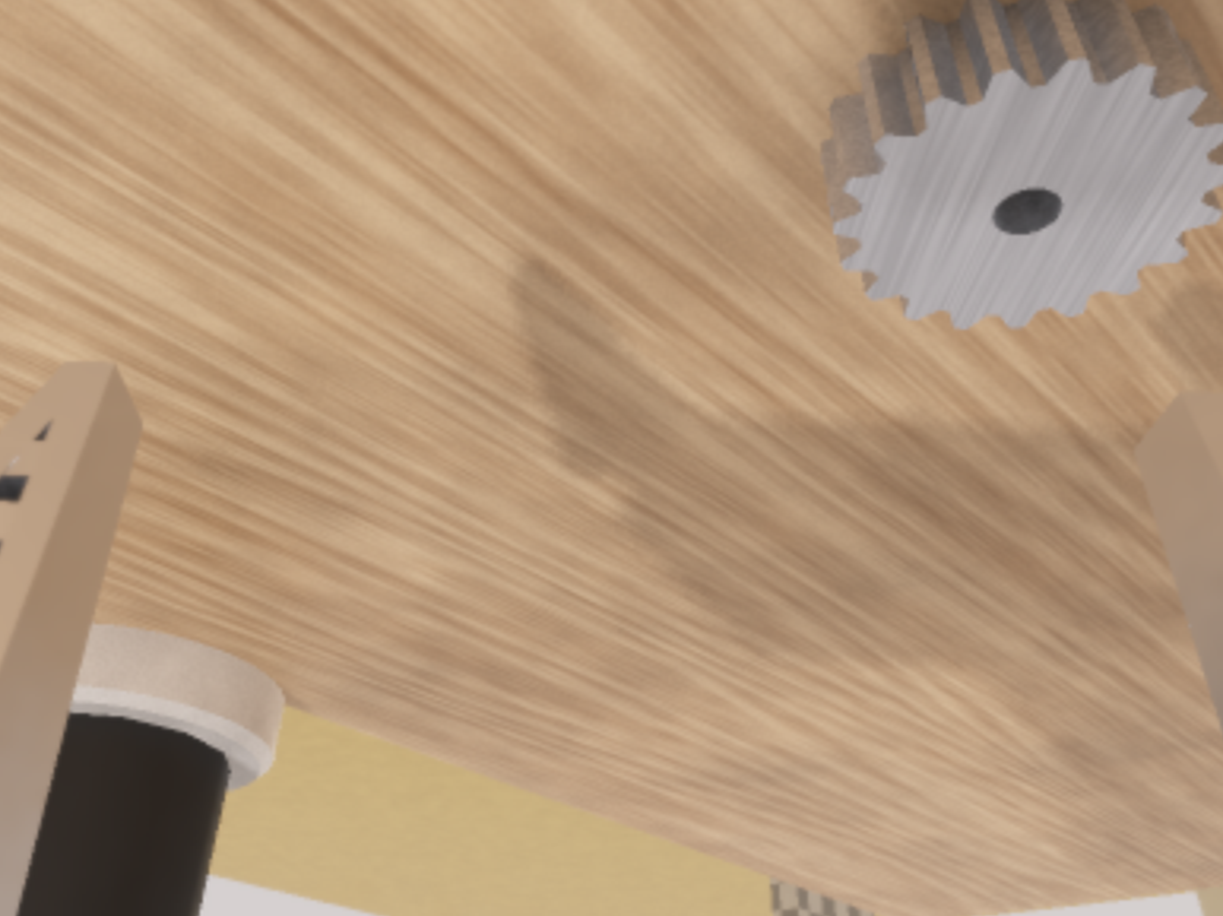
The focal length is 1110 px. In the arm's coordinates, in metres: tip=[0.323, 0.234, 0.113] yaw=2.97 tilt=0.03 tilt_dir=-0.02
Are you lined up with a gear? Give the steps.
Gear: pixel (1024, 128)
Going straight down, the gripper lands at: (644, 2)
Gap right in the picture ≈ 0.045 m
Gap up in the picture ≈ -0.004 m
Picture right, in the arm's axes = (cos(yaw), sin(yaw)) = (cos(2.97), sin(2.97)) = (-0.985, 0.171)
Picture up, in the arm's axes = (-sin(yaw), cos(yaw)) = (-0.171, -0.985)
Move = gap right × picture right + gap up × picture up = 0.045 × (-0.985, 0.171) + (-0.004) × (-0.171, -0.985) = (-0.044, 0.012) m
Target = tip + move = (0.323, 0.234) + (-0.044, 0.012) = (0.279, 0.246) m
Distance to move = √((-0.044)² + 0.012²) = 0.046 m
Lined up (within 0.02 m)? 0.046 ≥ 0.02, so no
